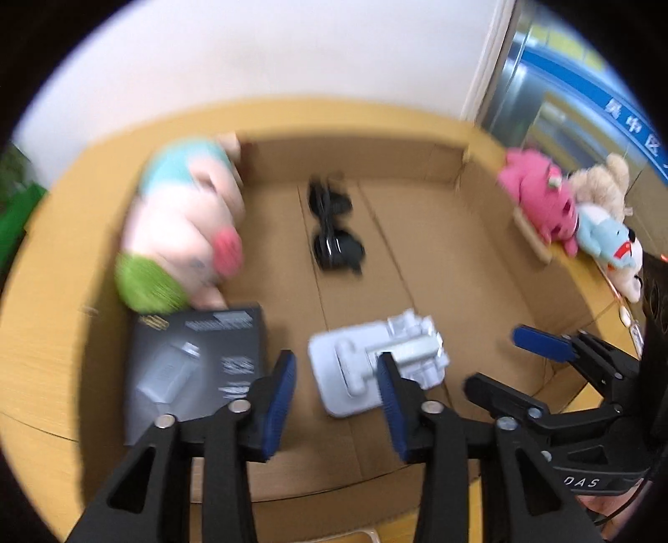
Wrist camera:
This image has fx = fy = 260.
Give a pixel on a plush pig, and its distance along the optical axis in centimeters. Answer "skip" if you can't see it.
Answer: (184, 226), 14.5 cm
Locate a grey folding phone stand with one point. Answer "skip" if you can't see it.
Answer: (352, 367)
Taking 11 cm as the threshold, is the black charger box beyond it from the camera? True or false? Answer "skip" if you can't see it.
Answer: True.
Is a shallow cardboard box in the frame? True or false?
Answer: True.
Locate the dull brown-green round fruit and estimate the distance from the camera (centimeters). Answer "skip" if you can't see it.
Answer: skip
